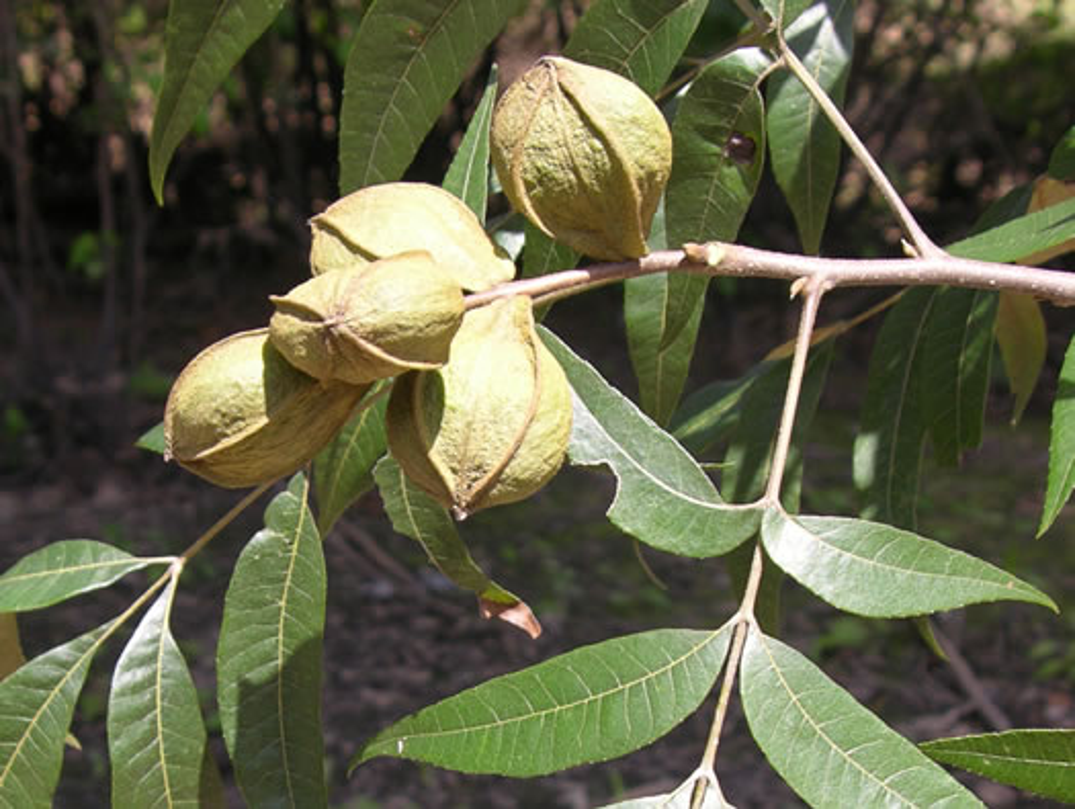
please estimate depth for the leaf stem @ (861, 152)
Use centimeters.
43.9

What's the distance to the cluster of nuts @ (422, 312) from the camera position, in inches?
13.5

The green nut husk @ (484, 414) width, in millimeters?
33

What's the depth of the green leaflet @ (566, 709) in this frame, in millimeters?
379

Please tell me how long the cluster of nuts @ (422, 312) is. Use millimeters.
107

